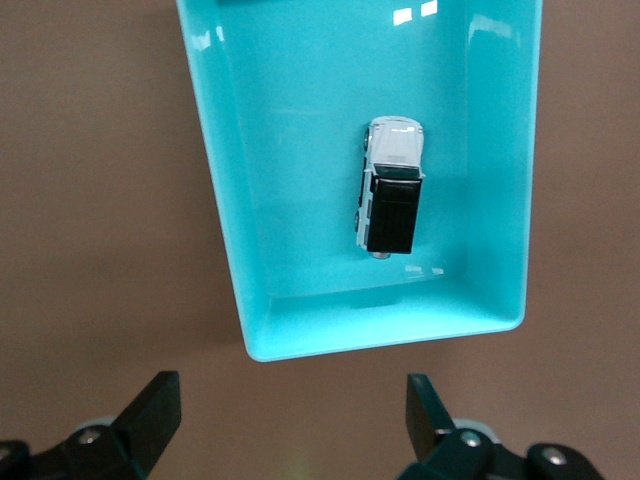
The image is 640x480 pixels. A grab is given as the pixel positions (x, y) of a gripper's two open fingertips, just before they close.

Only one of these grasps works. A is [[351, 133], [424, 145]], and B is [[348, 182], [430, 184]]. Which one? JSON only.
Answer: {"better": "B", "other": "off_balance"}

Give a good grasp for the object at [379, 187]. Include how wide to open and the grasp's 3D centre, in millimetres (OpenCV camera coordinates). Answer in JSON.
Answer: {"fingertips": [[348, 189], [426, 192]], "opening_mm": 76, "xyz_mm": [63, -49, 373]}

